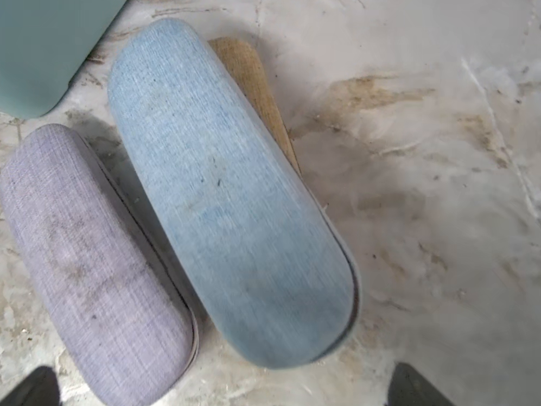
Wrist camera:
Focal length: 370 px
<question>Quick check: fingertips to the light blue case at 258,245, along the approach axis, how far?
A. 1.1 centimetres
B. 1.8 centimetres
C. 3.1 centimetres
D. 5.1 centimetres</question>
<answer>D</answer>
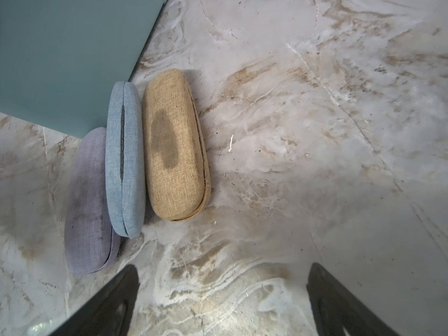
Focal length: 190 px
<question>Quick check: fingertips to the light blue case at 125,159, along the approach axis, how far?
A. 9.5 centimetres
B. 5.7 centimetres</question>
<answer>A</answer>
